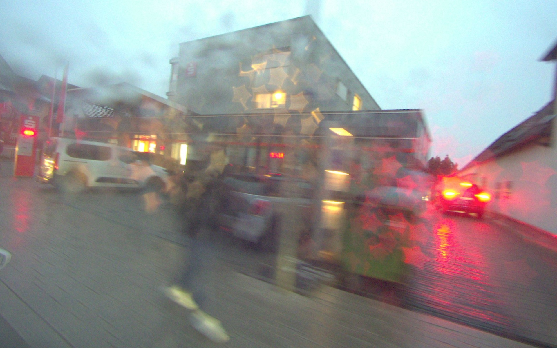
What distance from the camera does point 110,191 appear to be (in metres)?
10.8

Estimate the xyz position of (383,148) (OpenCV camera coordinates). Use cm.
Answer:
(411, -126, 1139)

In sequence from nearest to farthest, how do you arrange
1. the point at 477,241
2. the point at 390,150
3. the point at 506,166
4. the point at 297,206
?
the point at 297,206
the point at 477,241
the point at 390,150
the point at 506,166

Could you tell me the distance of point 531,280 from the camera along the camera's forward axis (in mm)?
5201

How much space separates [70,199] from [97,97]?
12560 millimetres

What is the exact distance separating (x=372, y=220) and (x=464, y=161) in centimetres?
1287

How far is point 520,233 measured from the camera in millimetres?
10628

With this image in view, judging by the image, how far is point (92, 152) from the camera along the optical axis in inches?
394

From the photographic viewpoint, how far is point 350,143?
18.9ft

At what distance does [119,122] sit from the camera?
2092 cm

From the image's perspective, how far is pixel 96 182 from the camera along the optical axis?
10097 millimetres

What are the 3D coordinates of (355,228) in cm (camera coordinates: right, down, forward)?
(105, 63, 397)

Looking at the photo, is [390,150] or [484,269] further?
[390,150]

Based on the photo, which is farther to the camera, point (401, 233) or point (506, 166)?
point (506, 166)

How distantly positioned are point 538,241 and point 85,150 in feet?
50.1

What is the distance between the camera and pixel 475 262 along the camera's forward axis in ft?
20.2

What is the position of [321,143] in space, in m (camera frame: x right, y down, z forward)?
(1.57, -1.39, 10.91)

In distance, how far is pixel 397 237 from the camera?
12.3 ft

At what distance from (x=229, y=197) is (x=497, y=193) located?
15.9m

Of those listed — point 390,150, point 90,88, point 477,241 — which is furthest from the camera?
point 90,88

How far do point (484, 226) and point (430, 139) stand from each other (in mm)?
5216

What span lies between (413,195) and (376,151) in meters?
8.27
